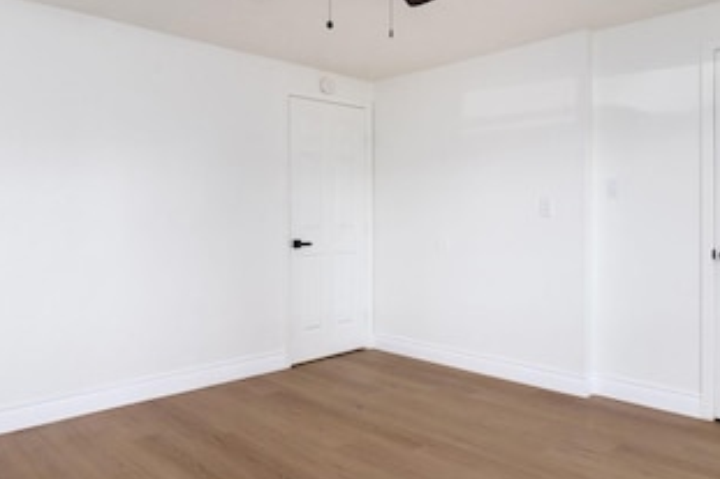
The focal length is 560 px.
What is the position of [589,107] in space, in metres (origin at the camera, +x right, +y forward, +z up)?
(1.55, 3.76, 0.90)

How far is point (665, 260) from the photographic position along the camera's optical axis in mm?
3536

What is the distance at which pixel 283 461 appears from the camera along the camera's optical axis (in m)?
2.85

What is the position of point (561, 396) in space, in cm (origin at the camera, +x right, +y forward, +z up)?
(135, 382, -105)

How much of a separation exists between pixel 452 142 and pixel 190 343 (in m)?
2.56

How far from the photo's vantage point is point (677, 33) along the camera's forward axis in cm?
341

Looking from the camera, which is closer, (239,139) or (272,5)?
(272,5)

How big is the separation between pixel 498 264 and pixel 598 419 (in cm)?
131

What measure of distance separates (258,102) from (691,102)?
2961 millimetres

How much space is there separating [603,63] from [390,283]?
8.24ft

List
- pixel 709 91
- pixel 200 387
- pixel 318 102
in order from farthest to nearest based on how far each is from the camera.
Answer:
pixel 318 102, pixel 200 387, pixel 709 91

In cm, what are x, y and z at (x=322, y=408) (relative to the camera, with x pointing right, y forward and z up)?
(-24, 362, -107)

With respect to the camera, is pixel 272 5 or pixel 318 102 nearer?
pixel 272 5

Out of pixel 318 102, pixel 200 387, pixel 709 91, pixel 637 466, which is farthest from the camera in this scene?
pixel 318 102

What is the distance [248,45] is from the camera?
158 inches

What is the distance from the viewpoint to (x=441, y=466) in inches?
110

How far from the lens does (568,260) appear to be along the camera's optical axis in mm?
3871

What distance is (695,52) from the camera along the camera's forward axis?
334cm

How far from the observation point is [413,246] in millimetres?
4909

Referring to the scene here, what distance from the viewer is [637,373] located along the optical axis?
3687 mm

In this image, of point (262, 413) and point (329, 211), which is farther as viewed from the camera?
point (329, 211)

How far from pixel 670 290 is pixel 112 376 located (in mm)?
3576

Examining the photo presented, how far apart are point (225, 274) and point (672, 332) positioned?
3.04 m
